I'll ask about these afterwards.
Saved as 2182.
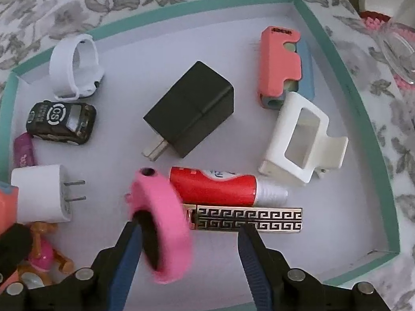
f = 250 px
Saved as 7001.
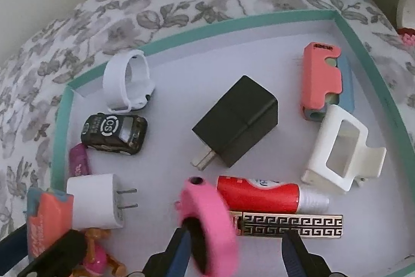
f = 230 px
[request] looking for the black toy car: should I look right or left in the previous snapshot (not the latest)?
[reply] left
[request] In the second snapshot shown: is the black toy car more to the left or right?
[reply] left
